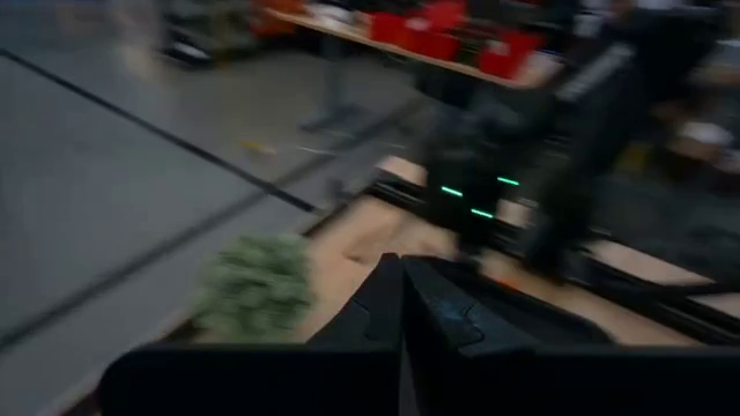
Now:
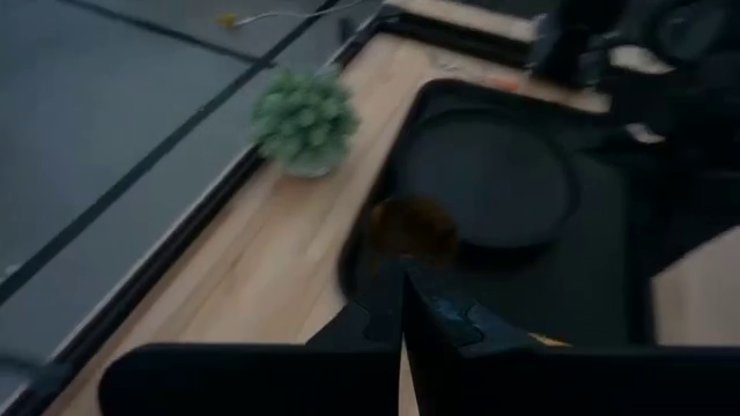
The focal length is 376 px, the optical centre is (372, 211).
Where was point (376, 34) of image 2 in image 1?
[365, 195]
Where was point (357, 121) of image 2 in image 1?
[315, 300]
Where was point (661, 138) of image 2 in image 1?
moved
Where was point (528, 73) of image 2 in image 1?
[517, 262]
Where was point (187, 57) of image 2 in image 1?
[206, 173]
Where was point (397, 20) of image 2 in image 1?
[389, 187]
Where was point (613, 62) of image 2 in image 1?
[602, 261]
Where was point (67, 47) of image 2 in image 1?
[101, 150]
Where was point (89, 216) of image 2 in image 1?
[47, 319]
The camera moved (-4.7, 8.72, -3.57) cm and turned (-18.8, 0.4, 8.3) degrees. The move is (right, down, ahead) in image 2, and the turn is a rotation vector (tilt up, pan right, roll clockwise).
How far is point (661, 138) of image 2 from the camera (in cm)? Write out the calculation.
Same point in image 1: it moved, so can't triangulate
Estimated depth ≈ 25.1 cm
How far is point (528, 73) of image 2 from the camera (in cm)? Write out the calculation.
Same point in image 1: (517, 262)
Lens distortion: small
Without the rotation = (517, 262) rotated by (18.8, -0.4, -8.3) degrees = (514, 116)
Disparity in y = 116 - 73 = 43 px
Pixels from centre = 116 - 211 = -95 px
Depth = (focal length * move down - pixels from centre * move ahead) / disparity = (376 * 8.72 - (-95) * (-3.57)) / 43 = (3278.72 - 339.15) / 43 = 2939.57 / 43 = 68.4 cm
